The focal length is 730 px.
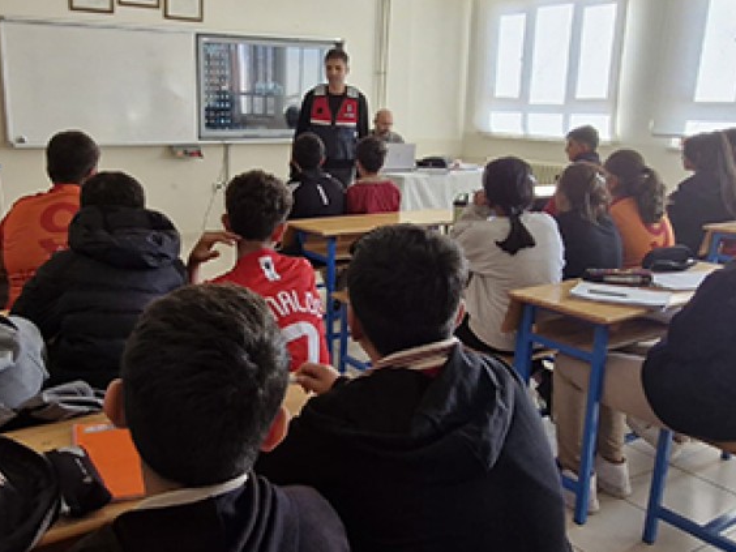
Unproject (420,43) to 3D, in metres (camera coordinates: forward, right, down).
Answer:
(8.15, 0.55, -2.57)

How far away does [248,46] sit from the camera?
6.83 meters

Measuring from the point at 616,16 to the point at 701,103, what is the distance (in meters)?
1.21

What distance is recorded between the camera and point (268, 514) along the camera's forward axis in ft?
2.45

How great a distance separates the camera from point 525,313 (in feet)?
8.39

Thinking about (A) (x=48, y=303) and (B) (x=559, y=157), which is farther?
(B) (x=559, y=157)

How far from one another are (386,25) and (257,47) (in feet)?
5.17

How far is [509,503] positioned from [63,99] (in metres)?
5.90

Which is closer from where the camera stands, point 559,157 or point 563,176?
point 563,176

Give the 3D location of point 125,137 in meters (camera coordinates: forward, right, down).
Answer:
(6.33, -2.17, -1.23)

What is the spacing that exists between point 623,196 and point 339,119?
7.76 ft

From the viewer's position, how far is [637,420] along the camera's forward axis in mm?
2421

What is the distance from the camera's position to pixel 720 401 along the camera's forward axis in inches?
80.8

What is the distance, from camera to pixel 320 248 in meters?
3.69

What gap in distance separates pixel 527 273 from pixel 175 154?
15.6ft

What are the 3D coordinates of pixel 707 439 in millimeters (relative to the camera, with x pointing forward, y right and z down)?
(2132, 952, 462)

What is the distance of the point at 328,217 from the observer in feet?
13.1

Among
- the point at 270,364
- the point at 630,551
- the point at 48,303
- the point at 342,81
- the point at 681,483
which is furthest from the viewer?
the point at 342,81

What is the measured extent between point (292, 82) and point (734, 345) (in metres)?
5.84

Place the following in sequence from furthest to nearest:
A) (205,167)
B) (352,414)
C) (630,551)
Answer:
(205,167)
(630,551)
(352,414)

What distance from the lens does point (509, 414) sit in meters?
1.05

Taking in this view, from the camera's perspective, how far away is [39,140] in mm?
5894

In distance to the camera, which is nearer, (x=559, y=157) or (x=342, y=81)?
(x=342, y=81)
